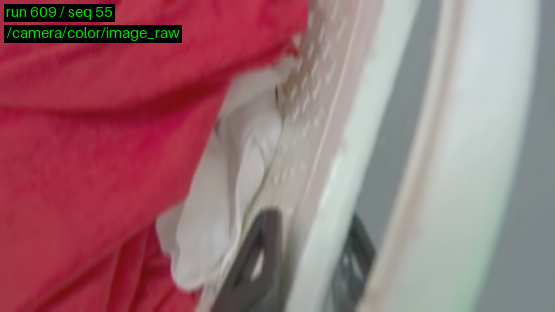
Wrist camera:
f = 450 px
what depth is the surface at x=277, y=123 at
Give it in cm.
approx. 19.2 cm
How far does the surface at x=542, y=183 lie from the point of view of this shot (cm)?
approx. 42.3 cm
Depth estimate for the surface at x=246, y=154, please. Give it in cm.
approx. 18.8 cm
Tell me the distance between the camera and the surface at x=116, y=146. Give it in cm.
approx. 16.6 cm
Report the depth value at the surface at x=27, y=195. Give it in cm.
approx. 16.1 cm
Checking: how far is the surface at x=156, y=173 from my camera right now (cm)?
approx. 16.4 cm
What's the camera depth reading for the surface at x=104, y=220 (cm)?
approx. 16.0 cm
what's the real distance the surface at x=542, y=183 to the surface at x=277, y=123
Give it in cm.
approx. 34.7 cm
